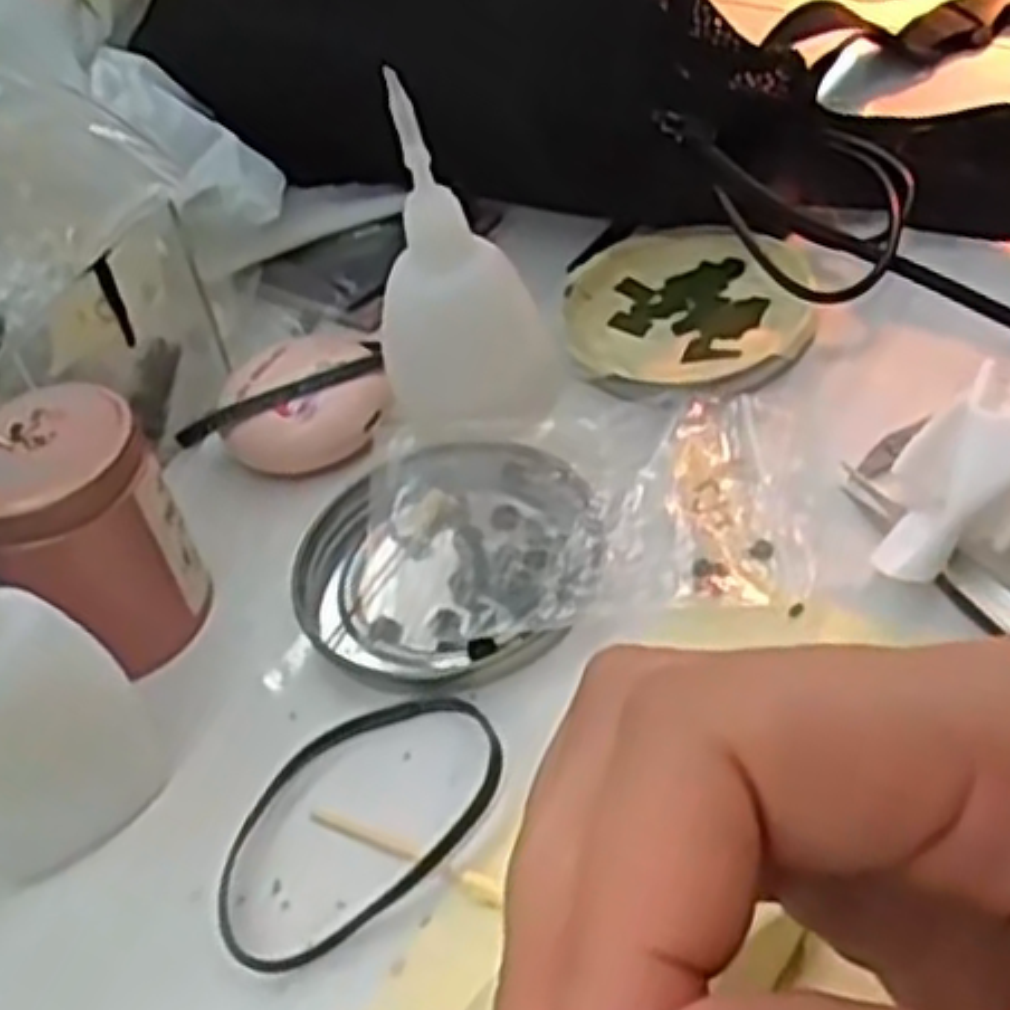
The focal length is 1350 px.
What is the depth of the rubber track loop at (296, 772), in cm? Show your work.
Opposite edges: (222, 943), (484, 715)
Actual size ≈ 7.8 cm
Size in the image = √((484 - 222)² + (943 - 715)²) = 347 px
Depth = focal length · actual size / size in the image = 1350 · 7.8 / 347 = 30.3 cm
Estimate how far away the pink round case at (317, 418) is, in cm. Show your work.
Opposite edges: (221, 401), (391, 401)
Actual size ≈ 5.0 cm
Size in the image = 391 - 221 = 170 px
Depth = focal length · actual size / size in the image = 1350 · 5.0 / 170 = 39.7 cm
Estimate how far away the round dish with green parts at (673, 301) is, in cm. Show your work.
Opposite edges: (561, 313), (816, 313)
Actual size ≈ 8.1 cm
Size in the image = 816 - 561 = 255 px
Depth = focal length · actual size / size in the image = 1350 · 8.1 / 255 = 42.9 cm
